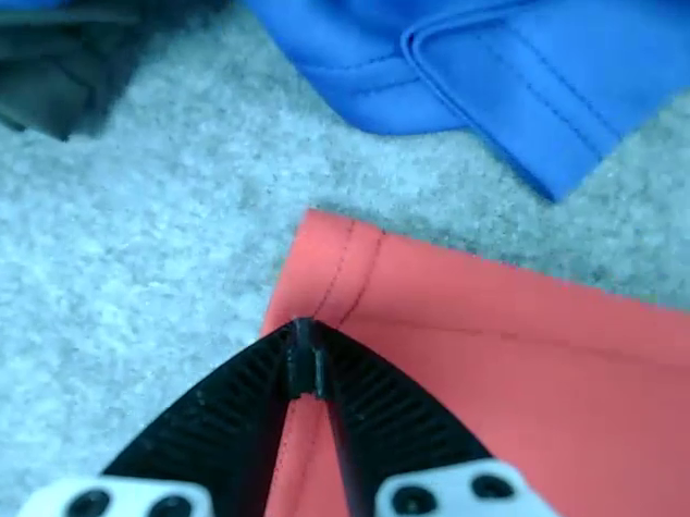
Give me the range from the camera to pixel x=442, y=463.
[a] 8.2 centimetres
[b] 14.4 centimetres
[a]

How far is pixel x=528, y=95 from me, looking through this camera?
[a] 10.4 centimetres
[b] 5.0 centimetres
[a]

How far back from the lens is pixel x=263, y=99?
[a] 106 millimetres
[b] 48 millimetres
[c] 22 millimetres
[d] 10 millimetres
[a]

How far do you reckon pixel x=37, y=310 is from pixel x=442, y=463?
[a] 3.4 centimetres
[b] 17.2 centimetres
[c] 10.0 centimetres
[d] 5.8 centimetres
[c]

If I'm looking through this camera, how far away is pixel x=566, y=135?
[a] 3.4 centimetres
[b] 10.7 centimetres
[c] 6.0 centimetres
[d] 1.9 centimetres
[b]

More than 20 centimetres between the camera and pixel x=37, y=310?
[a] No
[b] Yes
[a]

